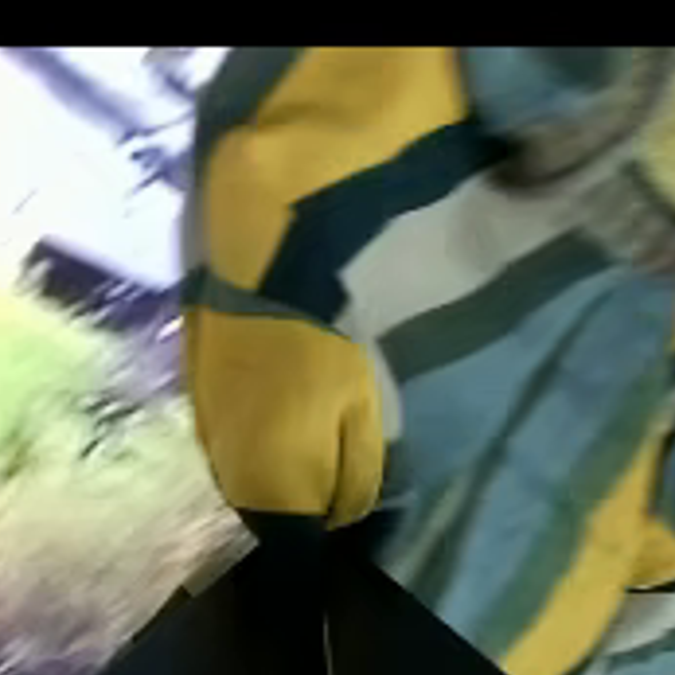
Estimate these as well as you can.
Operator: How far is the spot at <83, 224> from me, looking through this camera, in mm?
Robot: I'd estimate 159 millimetres.
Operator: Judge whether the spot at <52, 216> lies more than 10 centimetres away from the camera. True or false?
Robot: true
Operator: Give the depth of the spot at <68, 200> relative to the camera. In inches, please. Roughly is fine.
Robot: The camera is 6 inches from the spot at <68, 200>.
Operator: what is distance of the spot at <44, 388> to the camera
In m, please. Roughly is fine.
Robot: 0.17 metres.
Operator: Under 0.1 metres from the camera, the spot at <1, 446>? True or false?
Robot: false
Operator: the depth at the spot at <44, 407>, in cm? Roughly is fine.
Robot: Close to 17 centimetres.
